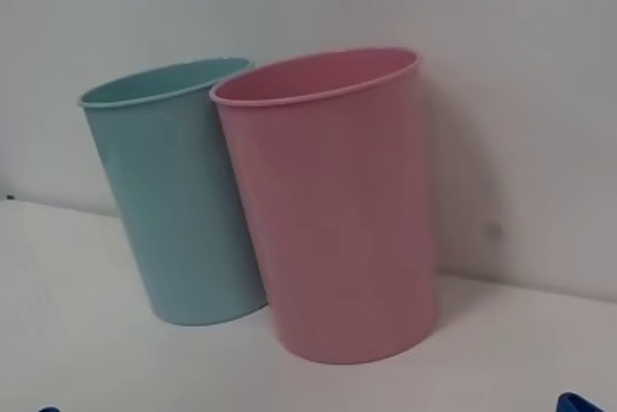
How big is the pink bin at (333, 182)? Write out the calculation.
Real span ≈ 26.3 cm
Edges: (311, 57), (365, 360)
Apparent span = √((365 - 311)² + (360 - 57)²) = 308 px
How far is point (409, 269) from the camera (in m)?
0.511
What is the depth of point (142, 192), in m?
0.573
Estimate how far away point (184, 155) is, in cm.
55.2
